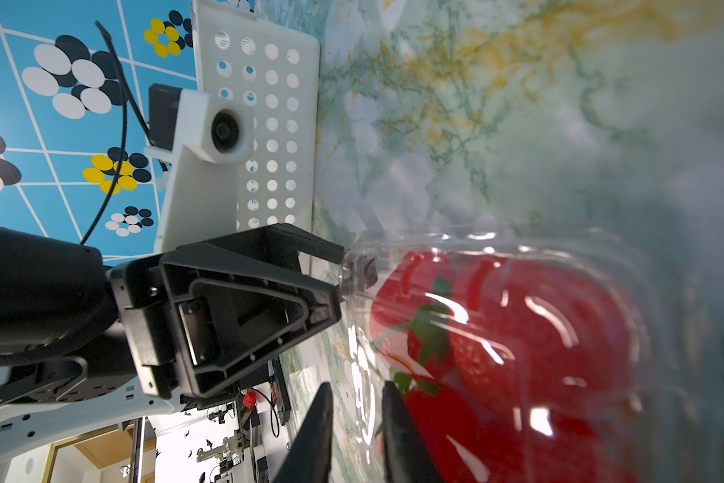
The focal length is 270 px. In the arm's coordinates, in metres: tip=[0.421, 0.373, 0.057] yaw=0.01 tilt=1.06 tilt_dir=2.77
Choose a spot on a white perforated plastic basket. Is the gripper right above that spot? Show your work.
White perforated plastic basket: at (257, 60)
Spot straight below the gripper: (351, 397)
Gap right in the picture ≈ -0.133 m
Gap up in the picture ≈ 0.153 m
Picture right, in the arm's axes = (cos(yaw), sin(yaw)) = (cos(0.01), sin(0.01)) = (1.000, 0.010)
Picture up, in the arm's axes = (-sin(yaw), cos(yaw)) = (-0.010, 1.000)
Move = gap right × picture right + gap up × picture up = -0.133 × (1.000, 0.010) + 0.153 × (-0.010, 1.000) = (-0.135, 0.152) m
Goal = tip + move = (0.421, 0.373) + (-0.135, 0.152) = (0.286, 0.525) m
Distance to move = √((-0.135)² + 0.152²) = 0.203 m
Lined up (within 0.02 m)? 0.203 ≥ 0.02, so no
